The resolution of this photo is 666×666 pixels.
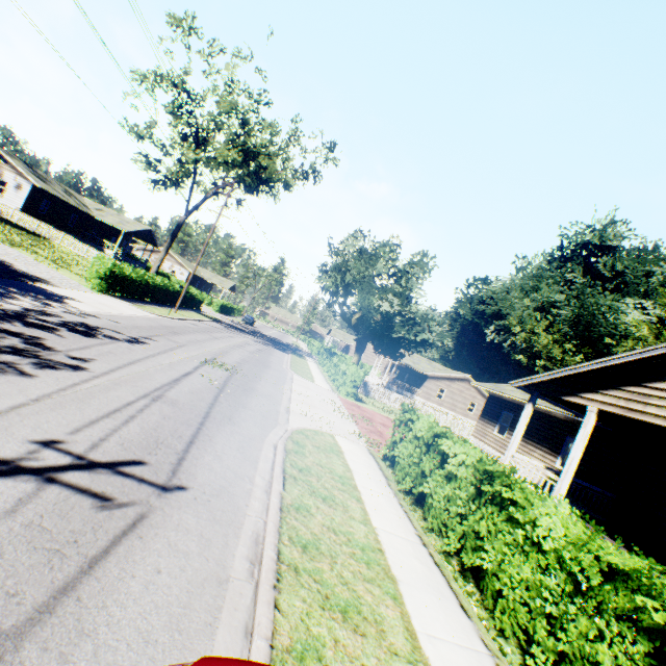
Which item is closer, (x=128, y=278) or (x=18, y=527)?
(x=18, y=527)

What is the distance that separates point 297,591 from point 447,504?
456 centimetres

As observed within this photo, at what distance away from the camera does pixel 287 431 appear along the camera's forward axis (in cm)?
987

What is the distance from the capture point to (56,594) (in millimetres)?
2951

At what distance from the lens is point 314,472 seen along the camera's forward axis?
7.75 metres

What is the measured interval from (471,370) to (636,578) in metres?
71.2

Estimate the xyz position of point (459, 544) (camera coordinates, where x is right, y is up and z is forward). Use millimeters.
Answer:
(2449, -4101, 6449)

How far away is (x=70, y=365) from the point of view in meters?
7.93

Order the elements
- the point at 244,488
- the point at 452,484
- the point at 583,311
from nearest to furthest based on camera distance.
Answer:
the point at 244,488, the point at 452,484, the point at 583,311

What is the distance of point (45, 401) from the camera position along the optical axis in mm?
5938

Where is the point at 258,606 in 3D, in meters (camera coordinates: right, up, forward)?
(-0.82, -2.99, 3.65)

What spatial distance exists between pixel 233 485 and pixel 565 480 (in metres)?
9.86

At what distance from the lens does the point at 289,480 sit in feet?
22.4

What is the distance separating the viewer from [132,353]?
36.4 ft

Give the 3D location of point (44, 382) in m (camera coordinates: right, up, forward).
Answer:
(-5.71, -0.98, 6.59)

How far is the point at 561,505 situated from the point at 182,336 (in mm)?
17837

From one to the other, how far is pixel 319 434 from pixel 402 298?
1903 centimetres

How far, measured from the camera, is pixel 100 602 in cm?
305

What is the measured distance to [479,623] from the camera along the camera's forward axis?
195 inches

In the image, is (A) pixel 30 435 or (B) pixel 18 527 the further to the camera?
(A) pixel 30 435

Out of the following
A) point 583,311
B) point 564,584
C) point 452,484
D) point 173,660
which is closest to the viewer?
point 173,660

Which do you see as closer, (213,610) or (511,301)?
(213,610)

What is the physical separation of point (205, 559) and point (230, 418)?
17.0 feet
